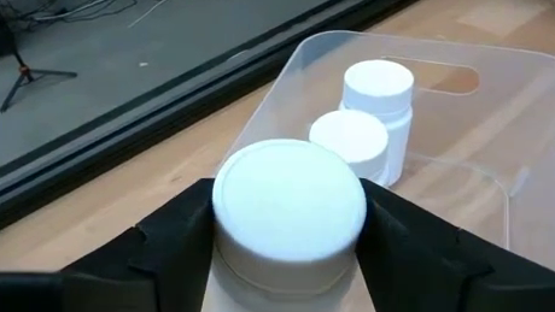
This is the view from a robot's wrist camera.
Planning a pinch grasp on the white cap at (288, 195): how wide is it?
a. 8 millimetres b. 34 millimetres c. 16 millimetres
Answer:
b.
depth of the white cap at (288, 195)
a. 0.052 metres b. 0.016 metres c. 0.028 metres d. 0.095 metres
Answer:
d.
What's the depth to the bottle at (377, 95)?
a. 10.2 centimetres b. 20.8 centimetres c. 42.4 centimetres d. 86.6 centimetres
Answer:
b.
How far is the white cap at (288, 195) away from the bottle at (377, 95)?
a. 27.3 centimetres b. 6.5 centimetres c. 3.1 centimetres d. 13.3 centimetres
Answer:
d.
